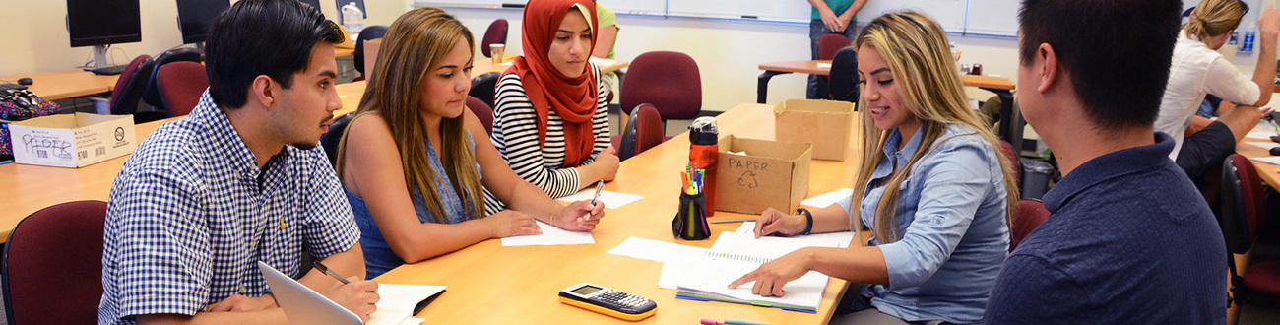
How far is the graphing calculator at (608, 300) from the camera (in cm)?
158.4
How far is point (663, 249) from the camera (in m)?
1.940
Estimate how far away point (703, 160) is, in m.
2.227
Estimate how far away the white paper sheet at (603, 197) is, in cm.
242.8
